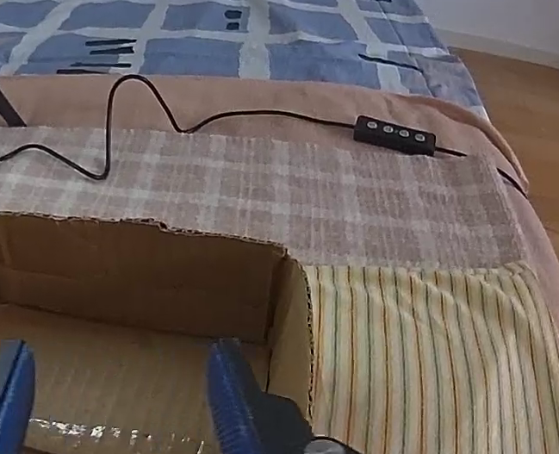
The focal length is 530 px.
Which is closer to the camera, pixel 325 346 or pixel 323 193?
pixel 325 346

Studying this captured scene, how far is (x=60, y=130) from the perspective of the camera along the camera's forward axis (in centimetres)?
40.5

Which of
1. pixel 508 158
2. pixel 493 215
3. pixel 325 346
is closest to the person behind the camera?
pixel 325 346

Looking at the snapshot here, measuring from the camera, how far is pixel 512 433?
0.775 ft

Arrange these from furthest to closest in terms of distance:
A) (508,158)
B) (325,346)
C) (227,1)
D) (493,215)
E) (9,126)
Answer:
(227,1) > (508,158) > (9,126) > (493,215) > (325,346)

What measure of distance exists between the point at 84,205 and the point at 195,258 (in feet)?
0.465

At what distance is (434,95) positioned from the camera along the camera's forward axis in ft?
1.793

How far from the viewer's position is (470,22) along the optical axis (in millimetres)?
1497

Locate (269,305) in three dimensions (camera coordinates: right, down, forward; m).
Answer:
(-0.004, 0.036, 0.244)

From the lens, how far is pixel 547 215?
95.3 centimetres

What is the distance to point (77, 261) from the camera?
0.784ft

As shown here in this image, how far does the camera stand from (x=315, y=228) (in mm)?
343

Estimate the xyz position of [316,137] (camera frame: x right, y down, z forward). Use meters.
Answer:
(0.031, -0.071, 0.426)

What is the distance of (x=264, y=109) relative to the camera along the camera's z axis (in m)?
0.446

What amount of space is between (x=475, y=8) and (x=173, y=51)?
4.085ft

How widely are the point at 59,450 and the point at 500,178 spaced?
353 mm

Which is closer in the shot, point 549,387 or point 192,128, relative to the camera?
point 549,387

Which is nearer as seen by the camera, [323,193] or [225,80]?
[323,193]

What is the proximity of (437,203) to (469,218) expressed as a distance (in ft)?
0.088

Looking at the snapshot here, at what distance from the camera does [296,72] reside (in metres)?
0.553

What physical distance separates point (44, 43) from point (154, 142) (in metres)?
0.318

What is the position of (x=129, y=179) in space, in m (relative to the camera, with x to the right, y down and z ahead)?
(-0.106, -0.034, 0.364)

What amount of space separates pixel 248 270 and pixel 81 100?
29.8 centimetres
